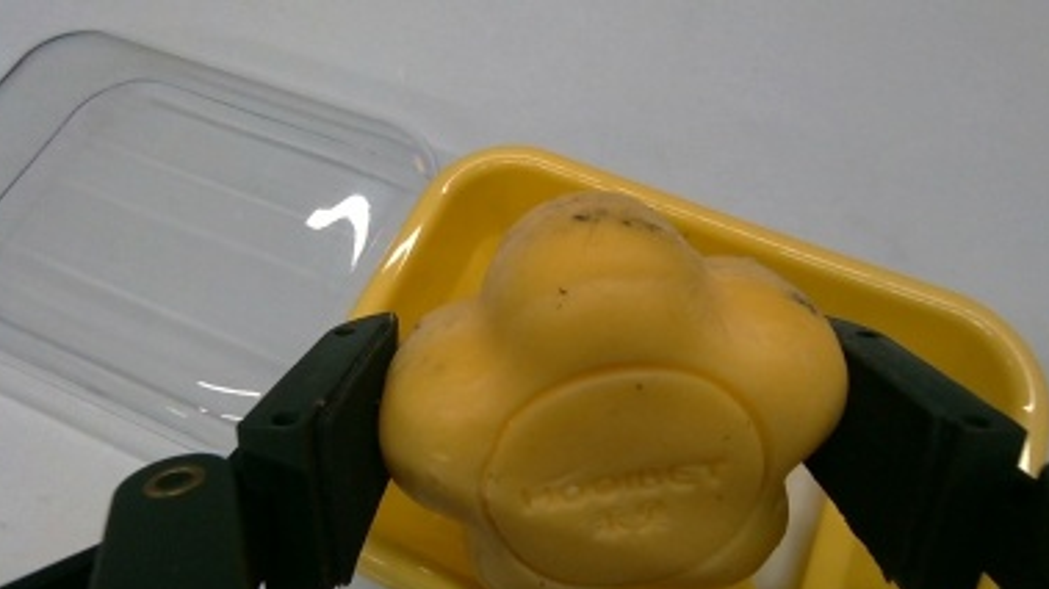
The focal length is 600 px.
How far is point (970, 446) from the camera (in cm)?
6.5
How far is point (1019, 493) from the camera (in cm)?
6.6
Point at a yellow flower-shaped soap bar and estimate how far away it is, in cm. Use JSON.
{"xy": [615, 394], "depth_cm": 6.6}
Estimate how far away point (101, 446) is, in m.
0.148
